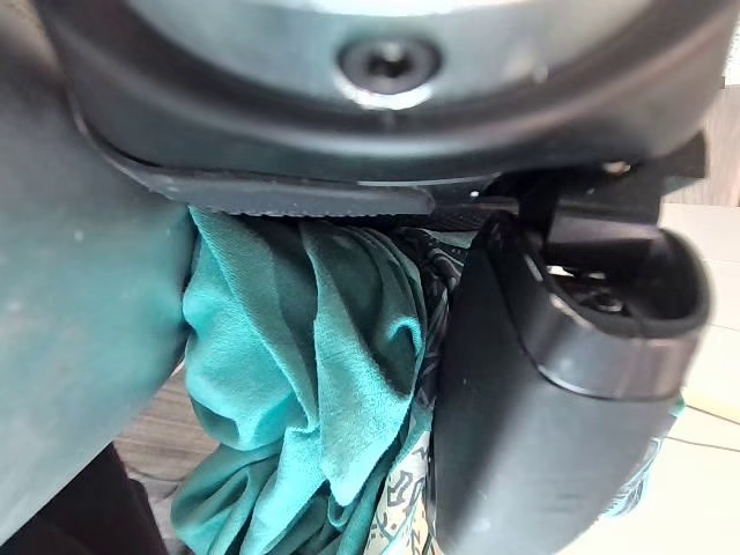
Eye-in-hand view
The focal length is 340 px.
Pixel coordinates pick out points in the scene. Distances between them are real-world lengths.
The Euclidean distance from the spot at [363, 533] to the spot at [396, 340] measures five centimetres.
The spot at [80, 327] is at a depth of seven centimetres.
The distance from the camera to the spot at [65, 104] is six centimetres.
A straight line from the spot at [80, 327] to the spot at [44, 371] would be one centimetre long.
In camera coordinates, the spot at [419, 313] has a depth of nine centimetres.
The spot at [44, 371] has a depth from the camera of seven centimetres.
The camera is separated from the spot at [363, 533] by nine centimetres.
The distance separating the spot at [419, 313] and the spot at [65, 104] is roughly eight centimetres.
